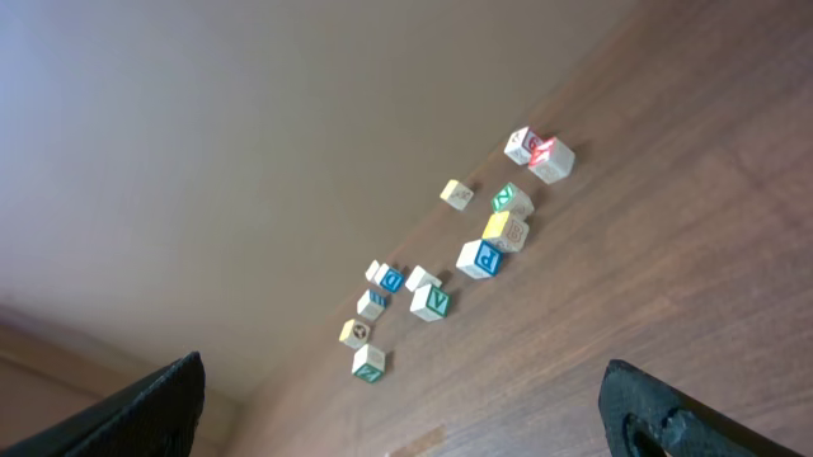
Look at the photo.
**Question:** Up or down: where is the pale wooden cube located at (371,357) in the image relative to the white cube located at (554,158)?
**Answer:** down

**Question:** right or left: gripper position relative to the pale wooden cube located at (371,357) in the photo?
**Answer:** right

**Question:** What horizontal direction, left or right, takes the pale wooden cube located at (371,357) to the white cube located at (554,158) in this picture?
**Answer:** right

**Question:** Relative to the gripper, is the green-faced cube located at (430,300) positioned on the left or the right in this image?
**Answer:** right

